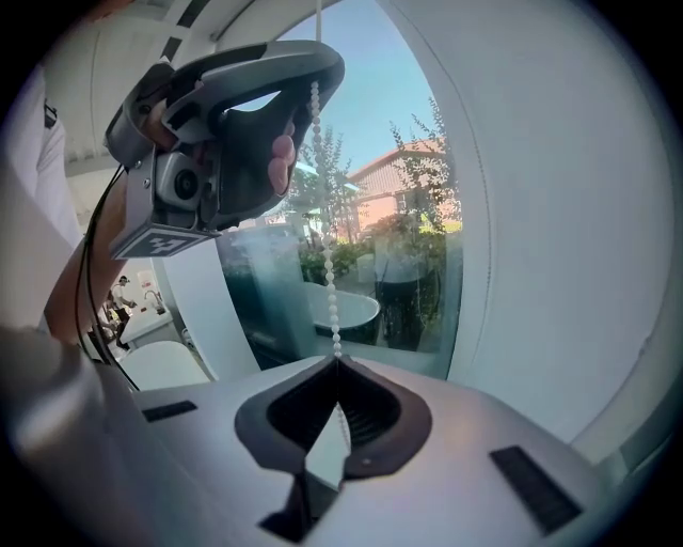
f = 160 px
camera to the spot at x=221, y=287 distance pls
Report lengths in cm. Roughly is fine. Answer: Depth: 60 centimetres.
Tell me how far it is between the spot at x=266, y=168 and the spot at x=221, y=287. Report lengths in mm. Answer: ~706 millimetres
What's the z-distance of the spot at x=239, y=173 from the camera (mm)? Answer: I'd estimate 85 millimetres.
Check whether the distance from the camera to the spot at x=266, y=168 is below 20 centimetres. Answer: yes
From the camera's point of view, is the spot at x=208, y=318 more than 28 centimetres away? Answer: yes
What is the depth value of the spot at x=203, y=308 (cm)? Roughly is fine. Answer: Its depth is about 54 centimetres.
